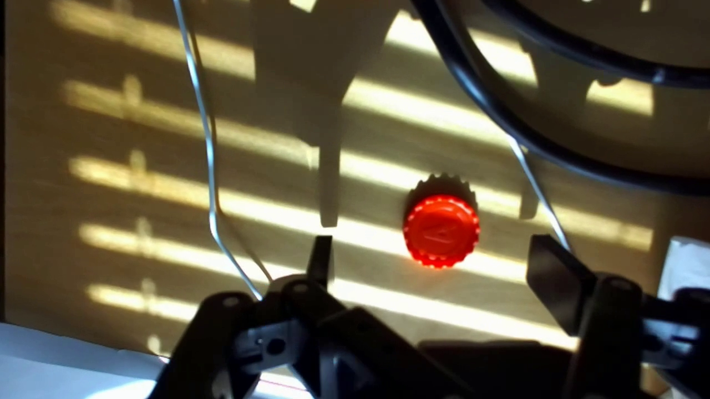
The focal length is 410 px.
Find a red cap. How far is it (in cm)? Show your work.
Location: (442, 229)
Edges: (403, 231), (479, 231)
Span in pixels = 479 - 403 = 76 px
Real span ≈ 3.1 cm
Distance = focal length * real span / span in pixels = 410 * 3.1 / 76 = 16.7 cm
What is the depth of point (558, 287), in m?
0.138
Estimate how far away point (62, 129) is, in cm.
15.6
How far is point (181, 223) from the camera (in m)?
0.168
